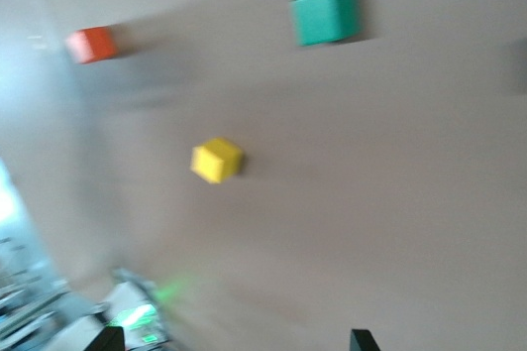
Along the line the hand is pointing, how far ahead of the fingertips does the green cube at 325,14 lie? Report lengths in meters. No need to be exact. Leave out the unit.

0.25

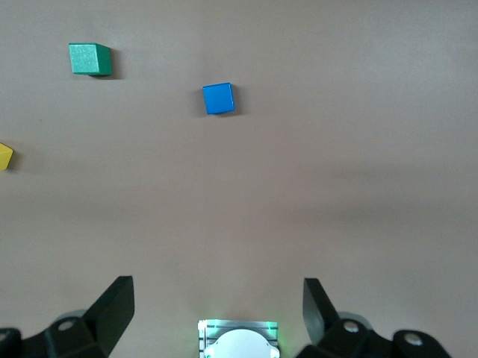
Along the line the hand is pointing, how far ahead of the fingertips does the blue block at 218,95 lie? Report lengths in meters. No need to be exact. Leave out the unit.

0.36

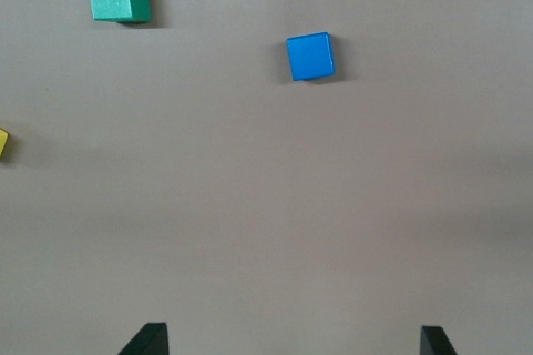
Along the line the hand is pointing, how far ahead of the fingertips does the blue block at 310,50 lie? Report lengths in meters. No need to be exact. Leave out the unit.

0.35

